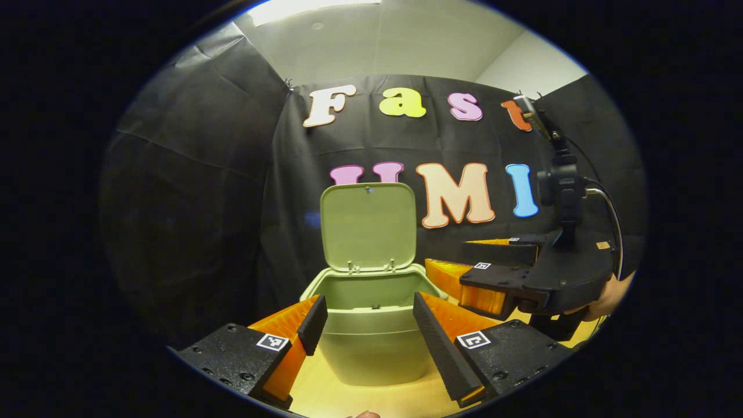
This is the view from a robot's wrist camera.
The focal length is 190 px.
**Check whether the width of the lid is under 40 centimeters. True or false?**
true

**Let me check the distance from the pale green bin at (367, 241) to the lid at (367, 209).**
about 7.3 centimeters

